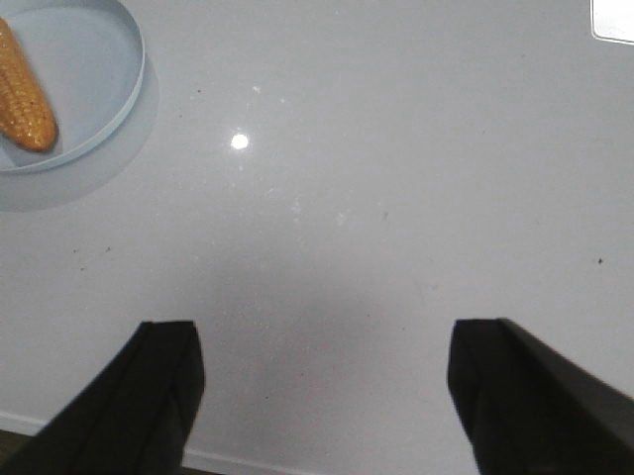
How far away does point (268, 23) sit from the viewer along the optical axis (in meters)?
0.42

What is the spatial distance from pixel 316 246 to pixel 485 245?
4.70 inches

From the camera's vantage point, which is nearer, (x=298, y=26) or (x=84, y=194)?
(x=84, y=194)

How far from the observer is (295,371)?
314 millimetres

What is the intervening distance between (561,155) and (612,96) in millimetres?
75

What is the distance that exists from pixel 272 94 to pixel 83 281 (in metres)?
0.20

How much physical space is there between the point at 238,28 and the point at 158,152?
0.14 metres

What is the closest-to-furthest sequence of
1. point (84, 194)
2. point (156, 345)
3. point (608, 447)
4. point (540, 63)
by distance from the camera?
point (608, 447) → point (156, 345) → point (84, 194) → point (540, 63)

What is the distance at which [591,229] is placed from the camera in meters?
0.35

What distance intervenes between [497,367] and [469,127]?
0.32 m

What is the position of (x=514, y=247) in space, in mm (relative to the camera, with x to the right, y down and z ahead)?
(141, 15, 344)

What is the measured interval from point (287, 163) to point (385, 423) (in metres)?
0.19

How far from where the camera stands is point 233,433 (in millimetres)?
300

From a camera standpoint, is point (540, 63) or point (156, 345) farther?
point (540, 63)

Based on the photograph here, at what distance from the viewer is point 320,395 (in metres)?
0.31

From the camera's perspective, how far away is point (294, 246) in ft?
1.14

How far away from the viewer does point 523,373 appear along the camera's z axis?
9.0 centimetres

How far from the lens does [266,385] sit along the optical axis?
1.019ft

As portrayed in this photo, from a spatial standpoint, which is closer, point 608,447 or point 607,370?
point 608,447

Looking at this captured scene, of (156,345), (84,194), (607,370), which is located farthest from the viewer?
(84,194)

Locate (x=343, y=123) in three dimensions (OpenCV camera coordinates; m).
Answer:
(0.023, -0.081, 0.386)

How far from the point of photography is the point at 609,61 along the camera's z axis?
1.333ft

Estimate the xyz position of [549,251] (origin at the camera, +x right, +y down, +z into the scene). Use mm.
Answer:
(164, 18, 343)
